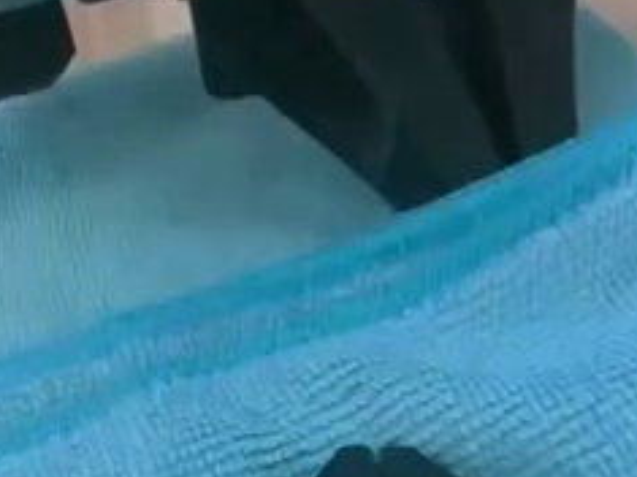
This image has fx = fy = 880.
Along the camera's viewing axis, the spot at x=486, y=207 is 12.8 centimeters out.
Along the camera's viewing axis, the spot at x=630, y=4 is 21.8 centimeters out.
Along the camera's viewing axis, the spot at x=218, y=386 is 12.0 centimeters out.
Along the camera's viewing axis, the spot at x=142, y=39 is 23.4 centimeters out.
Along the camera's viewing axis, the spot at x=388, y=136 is 13.8 centimeters out.
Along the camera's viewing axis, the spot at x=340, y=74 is 14.4 centimeters out.
